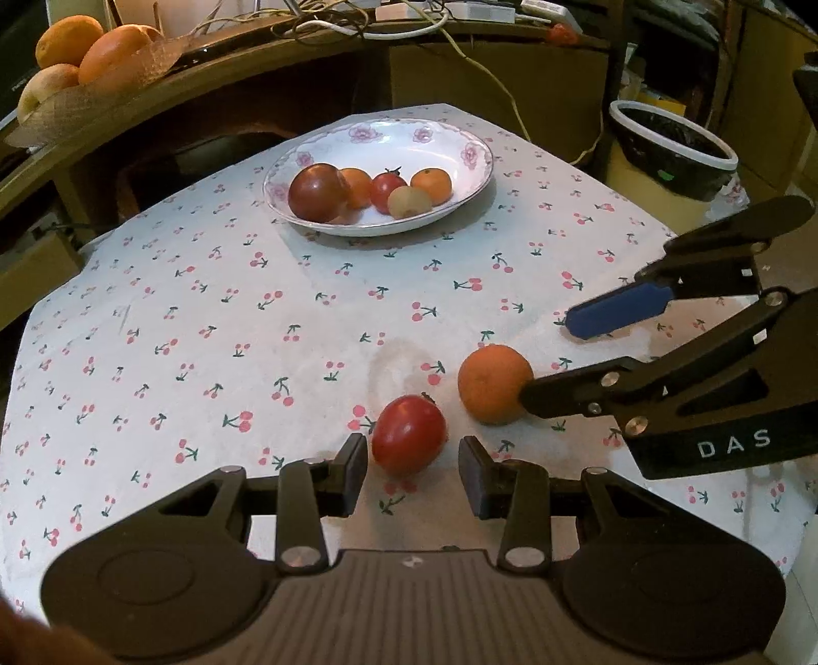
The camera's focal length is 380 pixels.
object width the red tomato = 33 millimeters
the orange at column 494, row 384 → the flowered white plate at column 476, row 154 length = 207 millimeters
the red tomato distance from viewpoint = 145 millimeters
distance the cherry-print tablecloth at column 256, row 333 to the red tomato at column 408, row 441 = 125 millimeters
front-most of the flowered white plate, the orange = The orange
